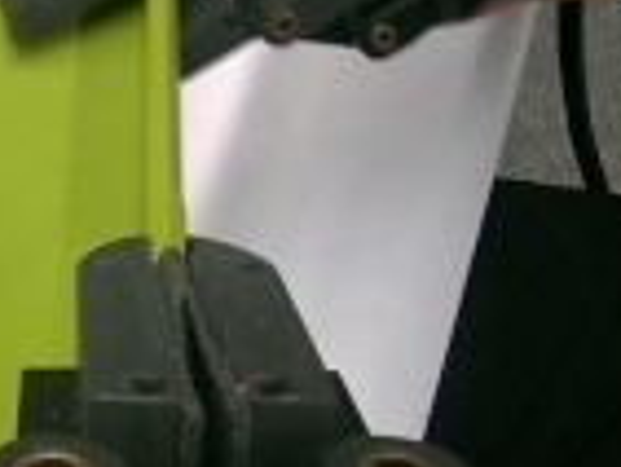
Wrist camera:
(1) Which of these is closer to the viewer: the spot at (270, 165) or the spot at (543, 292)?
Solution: The spot at (270, 165), it seems.
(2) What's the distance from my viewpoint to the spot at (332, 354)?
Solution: About 12.0 in.
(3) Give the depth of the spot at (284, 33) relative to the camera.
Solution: 7.8 in or so.
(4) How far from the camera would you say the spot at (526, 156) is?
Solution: The camera is 43.1 in from the spot at (526, 156).
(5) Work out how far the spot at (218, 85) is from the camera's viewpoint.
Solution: The camera is 13.1 in from the spot at (218, 85).
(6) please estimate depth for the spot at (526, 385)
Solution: 15.8 in, roughly.
